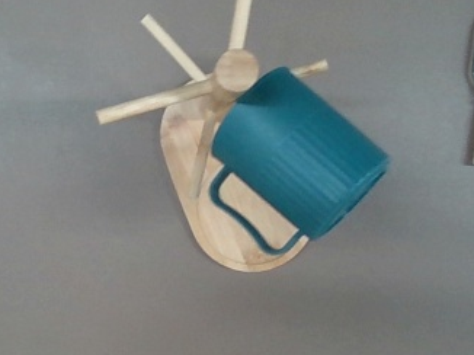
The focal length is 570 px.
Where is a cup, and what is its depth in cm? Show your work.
Position in the image: (304, 159)
Opposite edges: (230, 111), (341, 218)
Span in the image = √((341 − 230)² + (218 − 111)²) = 154 px
Actual span ≈ 9.9 cm
Distance = focal length × actual span / span in the image = 570 × 9.9 / 154 = 36.6 cm
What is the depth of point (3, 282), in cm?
63.6
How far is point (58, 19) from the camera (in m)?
0.60
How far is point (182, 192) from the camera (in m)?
0.61
